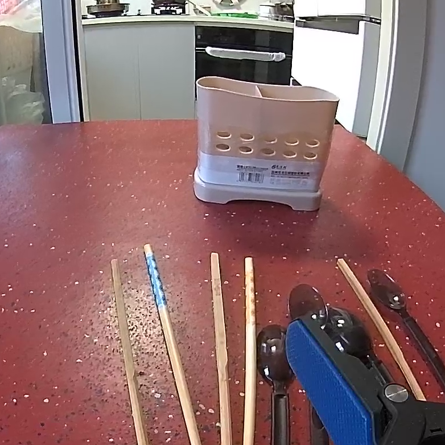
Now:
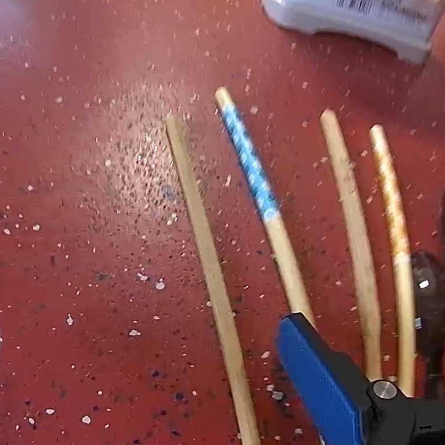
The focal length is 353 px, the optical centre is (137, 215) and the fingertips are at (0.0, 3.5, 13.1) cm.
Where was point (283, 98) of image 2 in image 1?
[189, 249]
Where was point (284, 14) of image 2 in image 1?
[205, 193]
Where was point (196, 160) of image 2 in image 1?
[125, 283]
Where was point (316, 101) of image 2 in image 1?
[212, 248]
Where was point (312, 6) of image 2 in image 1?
[221, 184]
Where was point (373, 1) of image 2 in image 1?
[264, 172]
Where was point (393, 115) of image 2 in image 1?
[271, 250]
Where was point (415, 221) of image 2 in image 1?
[271, 309]
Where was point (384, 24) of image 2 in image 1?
[276, 186]
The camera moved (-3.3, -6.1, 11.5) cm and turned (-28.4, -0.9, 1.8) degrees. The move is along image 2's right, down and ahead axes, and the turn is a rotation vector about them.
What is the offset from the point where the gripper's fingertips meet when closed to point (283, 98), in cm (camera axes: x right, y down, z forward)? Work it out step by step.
In image 1: (189, 249)
Lens distortion: too large to triangulate
Depth ≈ 18.1 cm
Right of the camera ≈ 8.3 cm
Down from the camera ≈ -6.7 cm
From the fingertips = (right, down, depth) - fingertips = (8.3, -6.7, 18.1) - (0.0, 3.5, 13.1) = (8.3, -10.2, 5.0) cm
Between the fingers? no
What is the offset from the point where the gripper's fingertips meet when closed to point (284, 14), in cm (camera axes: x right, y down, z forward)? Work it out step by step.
In image 1: (205, 193)
Lens distortion: too large to triangulate
Depth ≈ 21.5 cm
Right of the camera ≈ 11.0 cm
Down from the camera ≈ -15.0 cm
From the fingertips = (right, down, depth) - fingertips = (11.0, -15.0, 21.5) - (0.0, 3.5, 13.1) = (11.0, -18.5, 8.4) cm
Between the fingers? no
